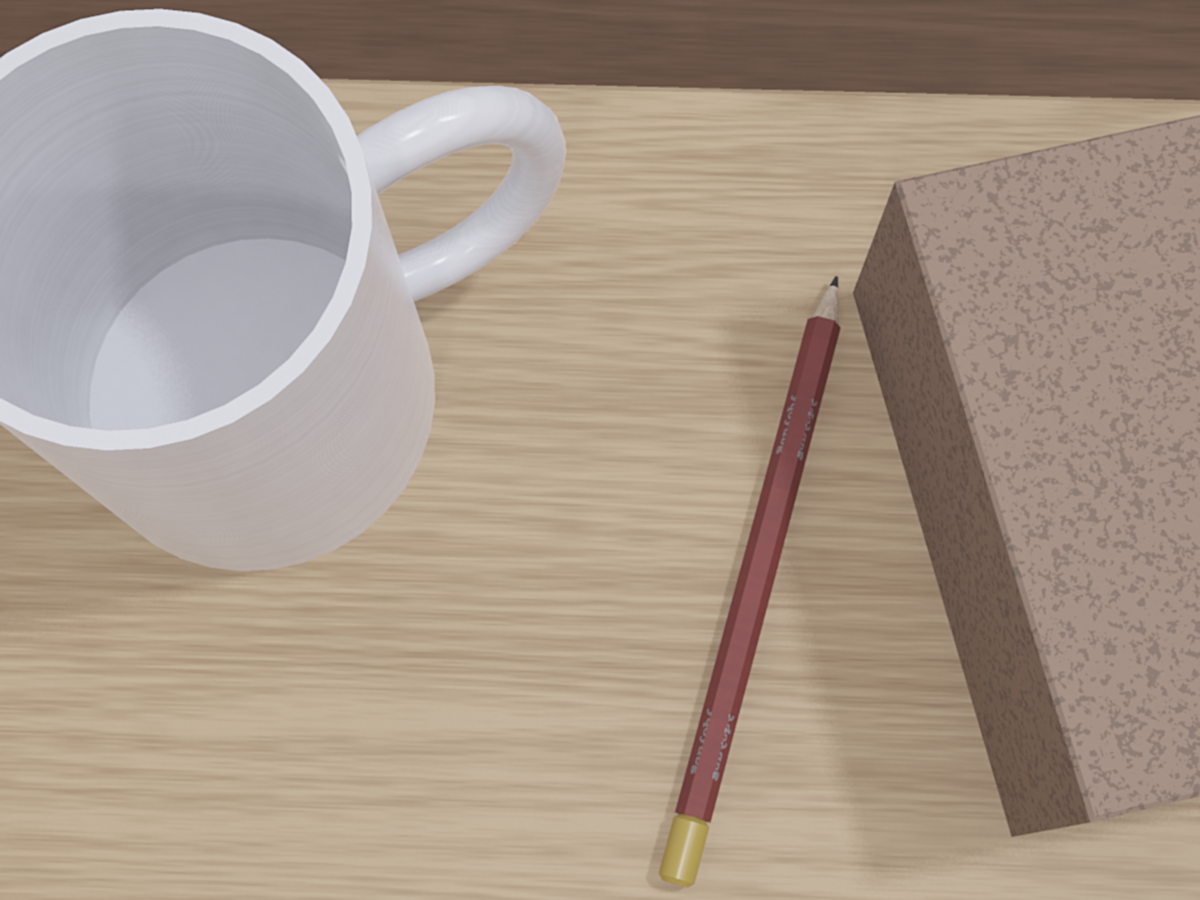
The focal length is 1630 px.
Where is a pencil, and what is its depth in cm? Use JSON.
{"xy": [751, 595], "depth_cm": 32.3}
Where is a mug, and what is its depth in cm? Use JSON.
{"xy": [224, 273], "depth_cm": 34.5}
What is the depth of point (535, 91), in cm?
36.1
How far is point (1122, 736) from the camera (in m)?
0.265
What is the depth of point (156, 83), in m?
0.282
